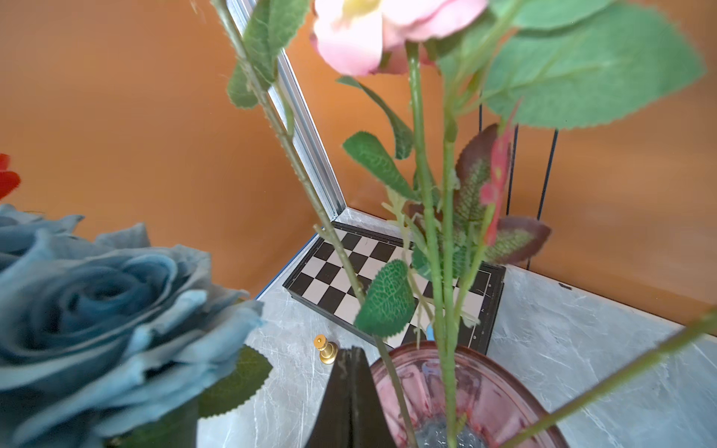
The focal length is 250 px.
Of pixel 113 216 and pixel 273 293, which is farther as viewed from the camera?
pixel 273 293

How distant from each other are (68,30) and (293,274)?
0.405m

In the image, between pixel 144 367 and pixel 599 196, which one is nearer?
pixel 144 367

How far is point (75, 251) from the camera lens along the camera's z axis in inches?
3.17

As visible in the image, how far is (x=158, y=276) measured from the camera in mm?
88

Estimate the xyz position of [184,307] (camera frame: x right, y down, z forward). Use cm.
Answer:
(-5.0, 2.5, 7.6)

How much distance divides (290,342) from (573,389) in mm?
364

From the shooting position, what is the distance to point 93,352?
61mm

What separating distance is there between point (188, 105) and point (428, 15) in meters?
0.435

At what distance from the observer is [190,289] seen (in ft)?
0.291

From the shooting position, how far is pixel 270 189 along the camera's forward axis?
0.519 m

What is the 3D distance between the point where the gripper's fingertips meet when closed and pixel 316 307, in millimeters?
317

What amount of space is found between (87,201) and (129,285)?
0.378 metres

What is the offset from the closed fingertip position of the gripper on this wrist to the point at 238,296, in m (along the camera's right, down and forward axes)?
(-0.044, -0.022, 0.002)

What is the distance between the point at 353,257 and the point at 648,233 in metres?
0.354

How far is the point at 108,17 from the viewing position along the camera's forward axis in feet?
1.006

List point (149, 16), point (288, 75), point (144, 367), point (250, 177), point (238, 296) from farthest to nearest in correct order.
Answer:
point (250, 177)
point (288, 75)
point (149, 16)
point (238, 296)
point (144, 367)

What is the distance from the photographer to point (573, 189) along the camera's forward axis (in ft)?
0.904

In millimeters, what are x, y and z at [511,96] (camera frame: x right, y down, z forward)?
(47, -33, 74)

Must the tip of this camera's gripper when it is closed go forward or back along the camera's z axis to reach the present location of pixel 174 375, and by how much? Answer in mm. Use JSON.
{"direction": "back", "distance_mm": 30}

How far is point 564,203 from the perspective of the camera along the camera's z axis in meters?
0.291

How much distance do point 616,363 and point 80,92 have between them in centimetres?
67.9

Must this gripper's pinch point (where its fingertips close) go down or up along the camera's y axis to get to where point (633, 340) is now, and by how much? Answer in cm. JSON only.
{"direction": "down", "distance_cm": 7.5}

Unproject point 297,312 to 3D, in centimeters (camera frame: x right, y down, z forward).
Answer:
(-9.3, 15.5, 44.3)

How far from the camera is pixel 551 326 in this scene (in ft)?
1.016

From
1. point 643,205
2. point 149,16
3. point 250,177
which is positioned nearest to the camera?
point 643,205

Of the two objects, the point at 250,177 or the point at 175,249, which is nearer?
the point at 175,249
